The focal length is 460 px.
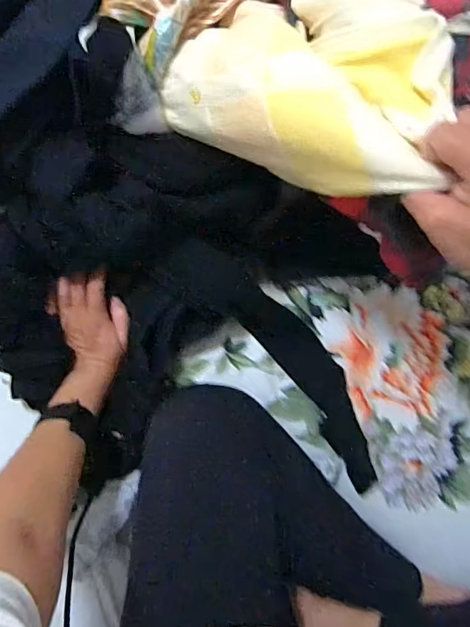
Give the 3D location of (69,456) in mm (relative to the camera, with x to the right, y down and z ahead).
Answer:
(-155, 131, 435)

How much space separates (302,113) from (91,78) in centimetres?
22.0

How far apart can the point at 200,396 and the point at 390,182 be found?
338 millimetres

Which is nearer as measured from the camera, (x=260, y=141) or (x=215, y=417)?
(x=260, y=141)

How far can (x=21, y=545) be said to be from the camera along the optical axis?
13.88 inches

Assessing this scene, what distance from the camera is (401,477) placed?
570 millimetres

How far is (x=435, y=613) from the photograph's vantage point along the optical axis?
50.6 centimetres

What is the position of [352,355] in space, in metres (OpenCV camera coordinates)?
(0.136, 0.046, 0.571)

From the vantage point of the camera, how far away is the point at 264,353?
1.857 ft

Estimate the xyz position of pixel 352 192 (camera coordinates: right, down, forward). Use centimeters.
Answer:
(8.6, -9.0, 34.3)

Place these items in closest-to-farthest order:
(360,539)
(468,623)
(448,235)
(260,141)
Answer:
(448,235), (260,141), (468,623), (360,539)

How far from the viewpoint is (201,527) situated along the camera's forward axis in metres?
0.53

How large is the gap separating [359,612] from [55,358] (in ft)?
1.38

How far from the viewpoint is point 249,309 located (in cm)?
57.3

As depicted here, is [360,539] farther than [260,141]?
Yes

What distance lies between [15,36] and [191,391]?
0.41 m

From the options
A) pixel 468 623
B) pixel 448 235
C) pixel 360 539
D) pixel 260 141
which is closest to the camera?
pixel 448 235

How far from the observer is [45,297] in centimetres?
51.1

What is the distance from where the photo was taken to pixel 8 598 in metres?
0.29

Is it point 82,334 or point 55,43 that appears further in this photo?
point 82,334

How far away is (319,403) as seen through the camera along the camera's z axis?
1.879 ft

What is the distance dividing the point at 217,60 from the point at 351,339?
1.149ft

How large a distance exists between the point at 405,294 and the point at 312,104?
0.32 meters
